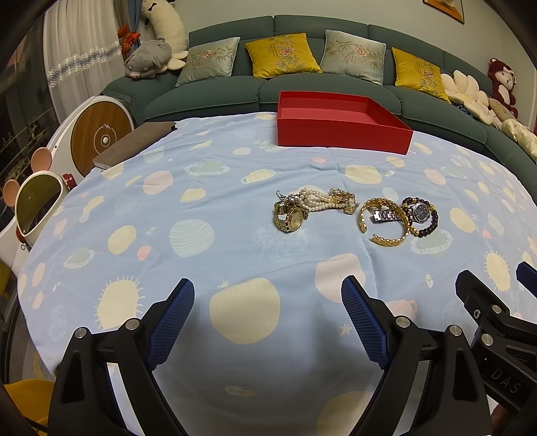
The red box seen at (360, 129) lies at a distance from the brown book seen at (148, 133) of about 474 millimeters.
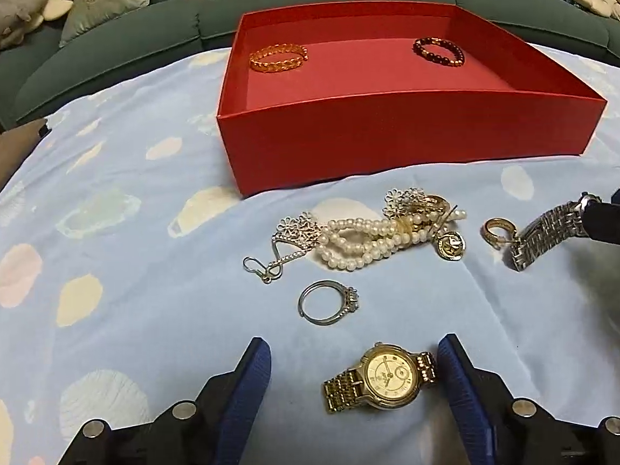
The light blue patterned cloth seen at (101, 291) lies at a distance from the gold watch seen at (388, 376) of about 144 millimeters.
